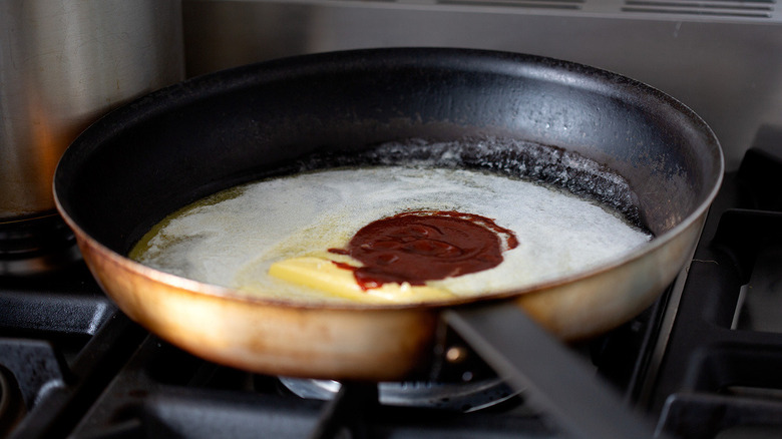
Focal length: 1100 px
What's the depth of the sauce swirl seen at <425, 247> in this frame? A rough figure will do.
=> 45 centimetres.
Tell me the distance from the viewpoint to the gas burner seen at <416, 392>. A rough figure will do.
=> 39 centimetres.
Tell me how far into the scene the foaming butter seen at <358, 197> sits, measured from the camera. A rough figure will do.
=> 50 centimetres.
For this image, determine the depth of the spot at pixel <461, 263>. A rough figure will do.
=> 44 centimetres.
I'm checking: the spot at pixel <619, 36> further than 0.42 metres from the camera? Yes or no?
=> Yes.
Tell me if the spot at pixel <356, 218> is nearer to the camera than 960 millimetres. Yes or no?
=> Yes.
